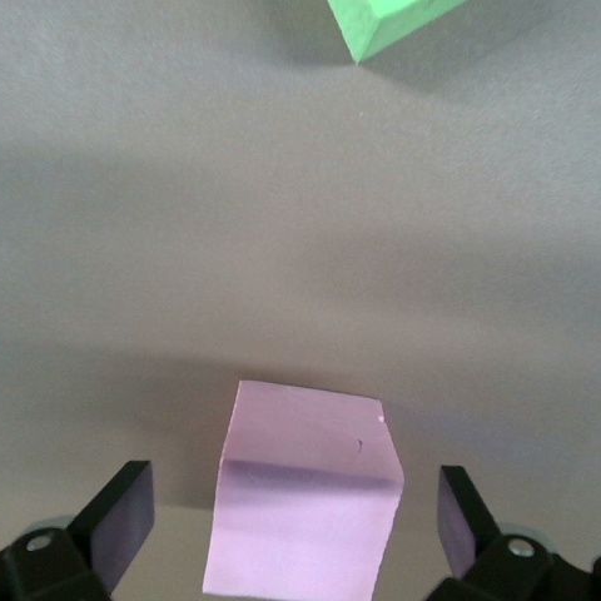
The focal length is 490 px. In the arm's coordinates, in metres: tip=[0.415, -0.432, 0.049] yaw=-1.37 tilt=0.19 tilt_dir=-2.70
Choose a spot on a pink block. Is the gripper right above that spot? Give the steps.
Pink block: pixel (311, 478)
Spot straight below the gripper: (296, 489)
Gap right in the image: about 0.006 m
Gap up in the image: about 0.007 m
Image right, in the arm's axes = (cos(yaw), sin(yaw)) = (cos(-1.37), sin(-1.37)) = (0.199, -0.980)
Image up, in the arm's axes = (-sin(yaw), cos(yaw)) = (0.980, 0.199)
Move = gap right * image right + gap up * image up = 0.006 * (0.199, -0.980) + 0.007 * (0.980, 0.199) = (0.008, -0.004) m
New position = tip + move = (0.415, -0.432) + (0.008, -0.004) = (0.423, -0.436) m
Length of the move = sqrt(0.008^2 + (-0.004)^2) = 0.009 m
Lined up (within 0.02 m)? 0.009 < 0.02, so yes
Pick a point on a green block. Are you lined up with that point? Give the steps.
Green block: pixel (371, 24)
Spot straight below the gripper: (296, 489)
Gap right in the image: about 0.026 m
Gap up in the image: about 0.143 m
Image right, in the arm's axes = (cos(yaw), sin(yaw)) = (cos(-1.37), sin(-1.37)) = (0.199, -0.980)
Image up, in the arm's axes = (-sin(yaw), cos(yaw)) = (0.980, 0.199)
Move = gap right * image right + gap up * image up = 0.026 * (0.199, -0.980) + 0.143 * (0.980, 0.199) = (0.145, 0.003) m
New position = tip + move = (0.415, -0.432) + (0.145, 0.003) = (0.560, -0.429) m
Length of the move = sqrt(0.145^2 + 0.003^2) = 0.145 m
Lined up (within 0.02 m)? 0.145 >= 0.02, so no
